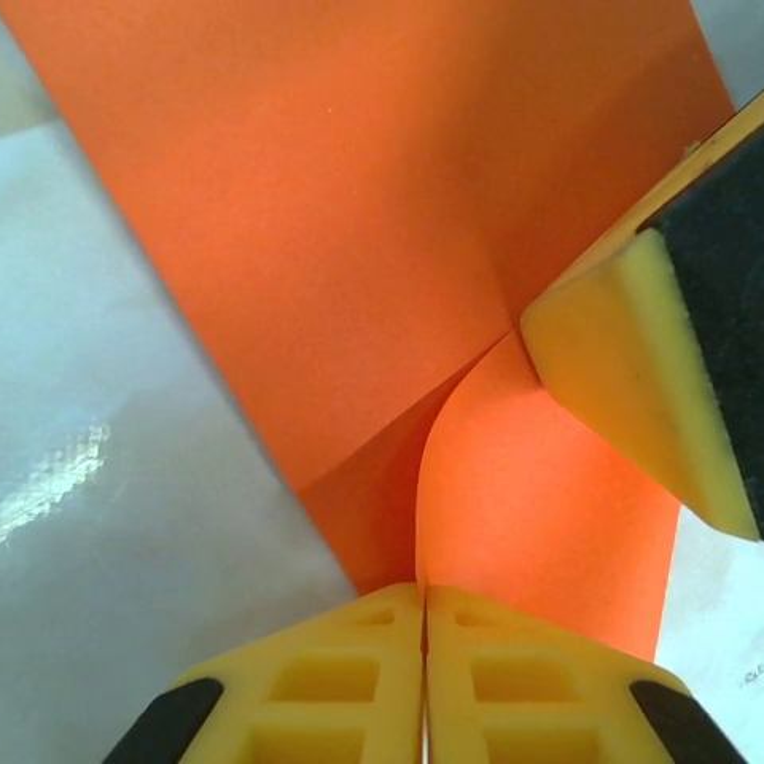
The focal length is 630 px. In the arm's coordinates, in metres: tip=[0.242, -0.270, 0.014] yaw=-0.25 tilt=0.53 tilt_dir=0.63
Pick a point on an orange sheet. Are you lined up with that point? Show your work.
Orange sheet: pixel (537, 518)
Where the gripper would land: (424, 611)
Gap right in the picture ~ 0.017 m
Gap up in the picture ~ 0.013 m
Picture right, in the arm's axes = (cos(yaw), sin(yaw)) = (cos(-0.25), sin(-0.25)) = (0.969, -0.247)
Picture up, in the arm's axes = (-sin(yaw), cos(yaw)) = (0.247, 0.969)
Move = gap right * picture right + gap up * picture up = 0.017 * (0.969, -0.247) + 0.013 * (0.247, 0.969) = (0.020, 0.008) m
New position = tip + move = (0.242, -0.270) + (0.020, 0.008) = (0.262, -0.262) m
Distance to move = sqrt(0.020**2 + 0.008**2) = 0.022 m
Lined up (within 0.02 m)? 0.022 >= 0.02, so no
